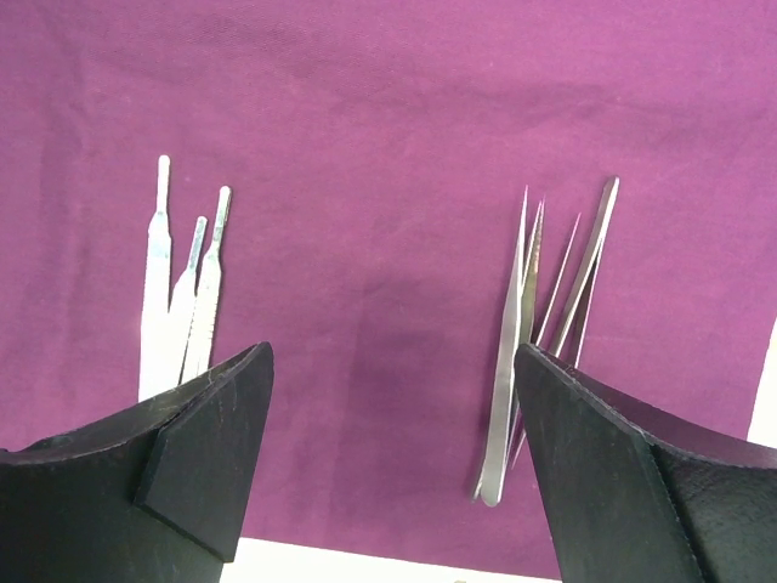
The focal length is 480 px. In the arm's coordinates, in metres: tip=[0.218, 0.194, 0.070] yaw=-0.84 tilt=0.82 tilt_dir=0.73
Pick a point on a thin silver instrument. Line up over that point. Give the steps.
Thin silver instrument: at (206, 306)
Spot straight below the gripper: (395, 333)
Error right in the image ≈ -0.080 m
Error up in the image ≈ 0.011 m
Image right, in the arm's axes = (cos(yaw), sin(yaw)) = (cos(-0.84), sin(-0.84)) = (0.667, -0.745)
Image up, in the arm's axes = (-sin(yaw), cos(yaw)) = (0.745, 0.667)
Move = error right · image right + error up · image up = -0.080 · (0.667, -0.745) + 0.011 · (0.745, 0.667) = (-0.045, 0.067) m
Goal = tip + move = (0.218, 0.194) + (-0.045, 0.067) = (0.173, 0.261) m
Distance to move = √((-0.045)² + 0.067²) = 0.081 m
Lined up before moving (within 0.02 m)? 0.081 ≥ 0.02, so no
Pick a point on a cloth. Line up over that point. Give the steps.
Cloth: at (379, 132)
Spot straight below the gripper: (395, 333)
Error right in the image ≈ -0.007 m
Error up in the image ≈ 0.082 m
Image right, in the arm's axes = (cos(yaw), sin(yaw)) = (cos(-0.84), sin(-0.84)) = (0.667, -0.745)
Image up, in the arm's axes = (-sin(yaw), cos(yaw)) = (0.745, 0.667)
Move = error right · image right + error up · image up = -0.007 · (0.667, -0.745) + 0.082 · (0.745, 0.667) = (0.056, 0.060) m
Goal = tip + move = (0.218, 0.194) + (0.056, 0.060) = (0.274, 0.254) m
Distance to move = √(0.056² + 0.060²) = 0.082 m
Lined up before moving (within 0.02 m)? 0.082 ≥ 0.02, so no
